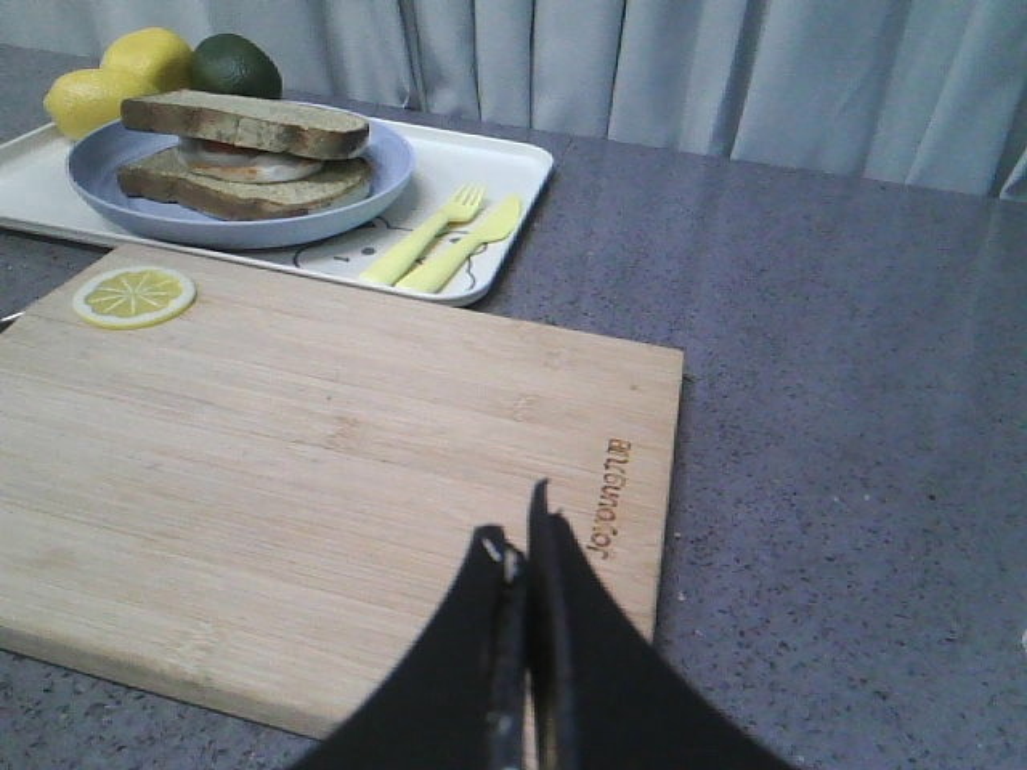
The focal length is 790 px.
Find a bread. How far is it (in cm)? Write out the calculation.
Pixel: (318, 132)
Opposite edges: (122, 104), (368, 139)
Apparent size = sqrt((368 - 122)^2 + (139 - 104)^2) = 248 px
Real size: about 15.8 cm
Depth = focal length * real size / apparent size = 790 * 15.8 / 248 = 50.3 cm
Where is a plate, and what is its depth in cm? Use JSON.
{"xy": [113, 145], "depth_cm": 56.1}
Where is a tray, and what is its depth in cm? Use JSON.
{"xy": [40, 204], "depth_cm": 53.1}
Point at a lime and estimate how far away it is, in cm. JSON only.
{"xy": [230, 64], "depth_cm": 62.8}
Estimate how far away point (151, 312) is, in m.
0.404
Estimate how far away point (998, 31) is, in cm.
60.3
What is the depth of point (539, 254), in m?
0.533
